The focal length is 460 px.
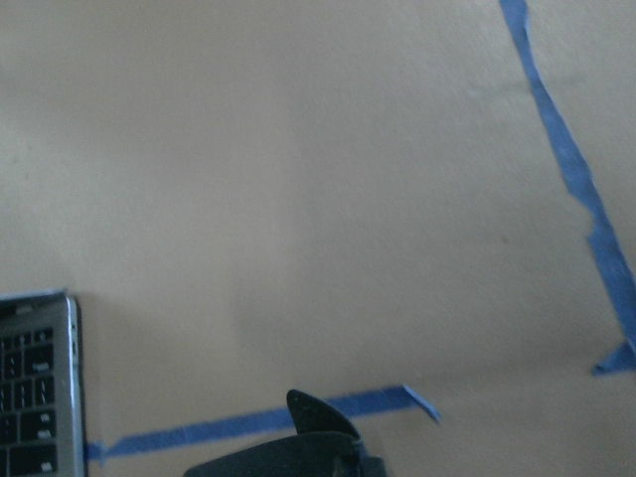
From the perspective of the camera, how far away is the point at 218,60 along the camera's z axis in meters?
0.28

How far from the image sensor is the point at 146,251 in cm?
27.2

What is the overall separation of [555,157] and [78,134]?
29.4cm

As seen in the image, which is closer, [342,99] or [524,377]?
[524,377]

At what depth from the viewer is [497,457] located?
18.1 centimetres

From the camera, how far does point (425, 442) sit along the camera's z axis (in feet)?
0.63

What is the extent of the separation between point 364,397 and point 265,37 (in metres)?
0.20

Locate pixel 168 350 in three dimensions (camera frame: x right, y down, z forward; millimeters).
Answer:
(-82, 62, 251)

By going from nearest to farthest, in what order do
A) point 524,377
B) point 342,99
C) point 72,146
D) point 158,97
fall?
1. point 524,377
2. point 342,99
3. point 158,97
4. point 72,146

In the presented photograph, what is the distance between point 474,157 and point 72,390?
0.25 meters

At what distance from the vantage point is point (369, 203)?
220mm

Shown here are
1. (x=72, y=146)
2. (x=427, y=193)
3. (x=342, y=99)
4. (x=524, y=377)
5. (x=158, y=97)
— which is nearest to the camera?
(x=524, y=377)

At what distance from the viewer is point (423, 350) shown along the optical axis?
0.652 feet

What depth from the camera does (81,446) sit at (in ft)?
0.86

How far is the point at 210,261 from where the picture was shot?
250mm

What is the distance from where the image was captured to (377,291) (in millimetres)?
211

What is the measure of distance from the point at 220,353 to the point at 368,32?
0.18 metres

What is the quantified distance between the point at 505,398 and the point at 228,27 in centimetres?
24.8

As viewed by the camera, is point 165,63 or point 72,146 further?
point 72,146

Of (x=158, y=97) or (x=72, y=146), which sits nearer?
(x=158, y=97)

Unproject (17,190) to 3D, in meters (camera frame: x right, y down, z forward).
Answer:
(-0.219, -0.034, 0.333)

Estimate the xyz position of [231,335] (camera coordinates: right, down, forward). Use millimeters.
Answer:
(-45, 50, 236)

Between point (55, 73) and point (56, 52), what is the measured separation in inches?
0.69
